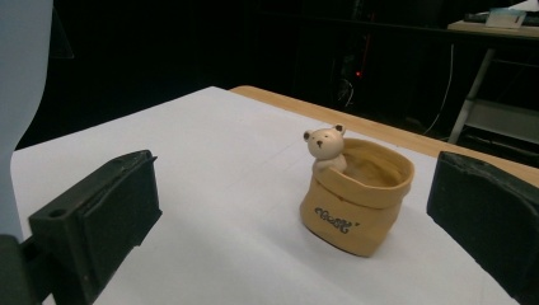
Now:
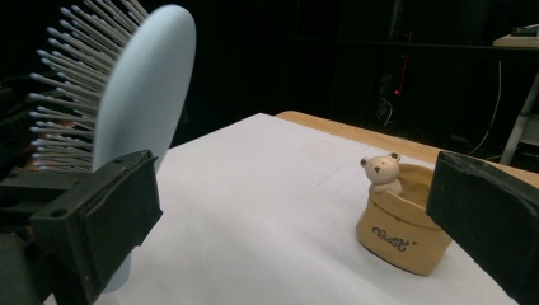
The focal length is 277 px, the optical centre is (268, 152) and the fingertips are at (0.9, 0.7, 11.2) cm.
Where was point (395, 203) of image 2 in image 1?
[339, 181]
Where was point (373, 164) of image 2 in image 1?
[315, 137]
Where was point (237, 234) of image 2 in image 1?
[169, 217]
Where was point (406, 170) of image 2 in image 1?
[353, 146]
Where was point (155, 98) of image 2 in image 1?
out of view
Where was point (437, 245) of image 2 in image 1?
[381, 226]
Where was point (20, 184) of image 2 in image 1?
out of view
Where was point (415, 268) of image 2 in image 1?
[357, 250]
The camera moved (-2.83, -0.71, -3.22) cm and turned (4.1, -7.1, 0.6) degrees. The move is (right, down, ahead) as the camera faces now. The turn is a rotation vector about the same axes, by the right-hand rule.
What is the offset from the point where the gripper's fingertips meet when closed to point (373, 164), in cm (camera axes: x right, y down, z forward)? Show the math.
In image 1: (315, 137)
Lens distortion: small
Corrected for the turn = (315, 137) rotated by (-4.1, 7.1, -0.6) degrees = (351, 156)
Shift in x = 351 - 373 = -22 px
Pixels from centre = 351 - 268 = 83 px
Depth = (focal length × move right - pixels from centre × move ahead) / shift = (277 × (-2.83) - 83 × (-3.22)) / (-22) = (-783.91 - (-267.26)) / (-22) = -516.65 / (-22) = 23.5 cm
Right of the camera = (x - centre x) × depth / focal length = (373 - 268) × 23.5 / 277 = 8.9 cm
Down from the camera = (y - centre y) × depth / focal length = (164 - 152) × 23.5 / 277 = 1.0 cm
From the fingertips = (right, down, depth) - fingertips = (8.9, 1.0, 23.5) - (0.9, 0.7, 11.2) = (8.0, 0.3, 12.3) cm
If I closed now, would that point be between the fingertips? no
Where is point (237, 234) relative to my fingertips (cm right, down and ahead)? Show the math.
In image 1: (169, 217)
Lens distortion: small
Corrected for the turn = (169, 217) rotated by (-4.1, 7.1, -0.6) degrees = (206, 236)
Shift in x = 206 - 237 = -31 px
Pixels from centre = 206 - 268 = -62 px
Depth = (focal length × move right - pixels from centre × move ahead) / shift = (277 × (-2.83) - (-62) × (-3.22)) / (-31) = (-783.91 - 199.64) / (-31) = -983.55 / (-31) = 31.7 cm
Right of the camera ≈ -3.7 cm
Down from the camera ≈ 9.4 cm
From the fingertips = (right, down, depth) - fingertips = (-3.7, 9.4, 31.7) - (0.9, 0.7, 11.2) = (-4.6, 8.7, 20.5) cm
If I closed now, would that point be between the fingertips? no
